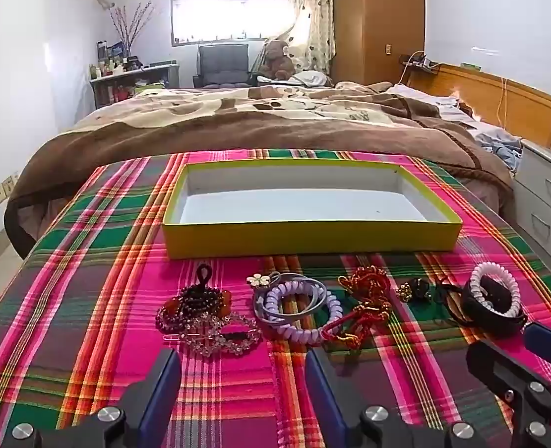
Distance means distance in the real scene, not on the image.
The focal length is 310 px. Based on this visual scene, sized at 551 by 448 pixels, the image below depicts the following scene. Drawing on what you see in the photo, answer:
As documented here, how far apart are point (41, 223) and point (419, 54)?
101.32 inches

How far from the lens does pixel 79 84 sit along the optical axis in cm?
194.0

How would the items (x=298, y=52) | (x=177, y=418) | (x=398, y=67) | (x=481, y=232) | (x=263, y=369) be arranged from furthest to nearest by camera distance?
(x=298, y=52), (x=398, y=67), (x=481, y=232), (x=263, y=369), (x=177, y=418)

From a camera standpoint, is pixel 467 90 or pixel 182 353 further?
pixel 467 90

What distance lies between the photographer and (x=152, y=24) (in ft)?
7.73

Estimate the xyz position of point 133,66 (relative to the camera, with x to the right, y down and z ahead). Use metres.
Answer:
(-1.231, -1.517, 2.325)

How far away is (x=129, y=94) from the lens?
2362mm

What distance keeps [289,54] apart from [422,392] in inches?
120.66

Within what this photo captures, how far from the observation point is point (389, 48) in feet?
6.62

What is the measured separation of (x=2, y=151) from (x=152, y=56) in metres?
1.88

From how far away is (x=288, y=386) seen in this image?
0.15 m

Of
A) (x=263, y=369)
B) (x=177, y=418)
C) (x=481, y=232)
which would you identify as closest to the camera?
(x=177, y=418)

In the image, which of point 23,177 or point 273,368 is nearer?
point 273,368

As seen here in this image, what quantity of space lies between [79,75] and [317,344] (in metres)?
2.73

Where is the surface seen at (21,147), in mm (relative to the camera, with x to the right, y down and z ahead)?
(-1453, -539, 1292)

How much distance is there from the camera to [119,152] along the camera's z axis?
2.347 ft

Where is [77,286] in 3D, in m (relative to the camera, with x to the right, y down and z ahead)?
(-0.163, 0.046, 0.210)

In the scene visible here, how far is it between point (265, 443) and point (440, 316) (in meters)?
0.16

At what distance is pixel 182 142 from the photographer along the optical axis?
2.562 feet

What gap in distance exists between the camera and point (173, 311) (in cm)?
19.5

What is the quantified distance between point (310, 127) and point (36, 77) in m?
1.82

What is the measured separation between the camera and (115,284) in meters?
0.21

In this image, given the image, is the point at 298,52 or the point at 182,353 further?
the point at 298,52
